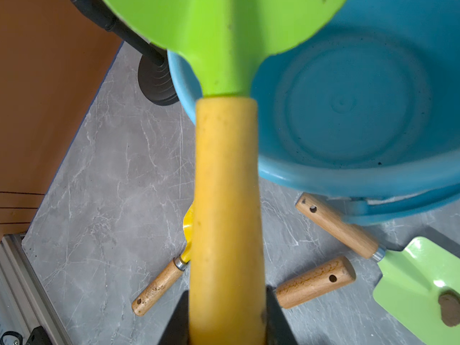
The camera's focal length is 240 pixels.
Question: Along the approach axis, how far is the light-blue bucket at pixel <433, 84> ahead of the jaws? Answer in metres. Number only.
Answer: 0.165

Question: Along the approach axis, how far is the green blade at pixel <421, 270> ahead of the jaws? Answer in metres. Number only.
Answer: 0.094

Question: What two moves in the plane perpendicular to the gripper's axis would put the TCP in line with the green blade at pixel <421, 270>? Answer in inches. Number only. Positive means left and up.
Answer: [-6.8, -3.4]

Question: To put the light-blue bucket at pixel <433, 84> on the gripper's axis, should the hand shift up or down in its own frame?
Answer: up

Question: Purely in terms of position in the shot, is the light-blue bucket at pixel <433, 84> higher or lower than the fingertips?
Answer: higher

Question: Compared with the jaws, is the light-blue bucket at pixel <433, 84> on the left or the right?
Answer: right

